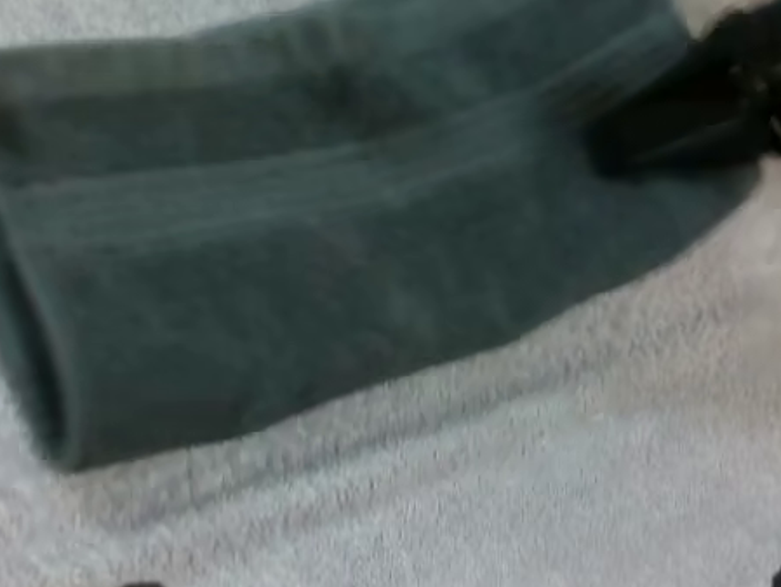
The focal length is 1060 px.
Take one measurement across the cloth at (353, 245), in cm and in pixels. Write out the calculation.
True span ≈ 15.0 cm
Edges: (303, 11), (382, 380)
Span in pixels = sqrt((382 - 303)^2 + (380 - 11)^2) = 377 px
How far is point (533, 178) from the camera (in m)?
0.442
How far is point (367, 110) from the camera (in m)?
0.414
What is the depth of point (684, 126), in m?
0.410
